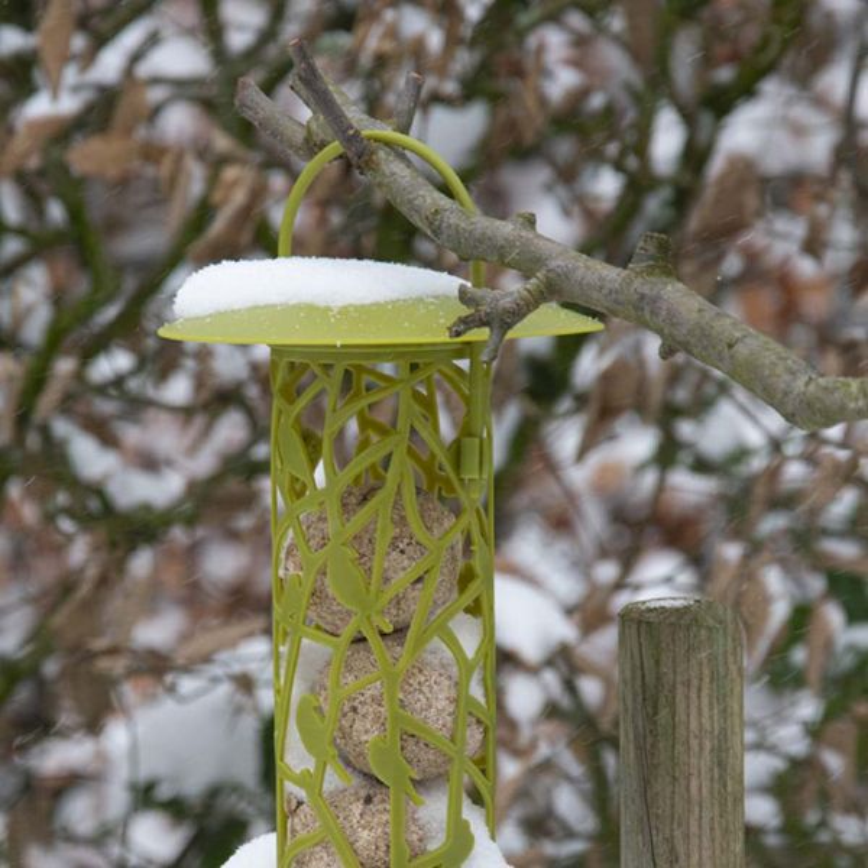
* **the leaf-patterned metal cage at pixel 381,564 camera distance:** 83.7 cm
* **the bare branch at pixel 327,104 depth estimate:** 79.9 cm
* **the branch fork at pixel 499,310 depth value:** 74.9 cm
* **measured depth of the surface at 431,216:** 84.5 cm
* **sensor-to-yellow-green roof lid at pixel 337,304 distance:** 81.4 cm
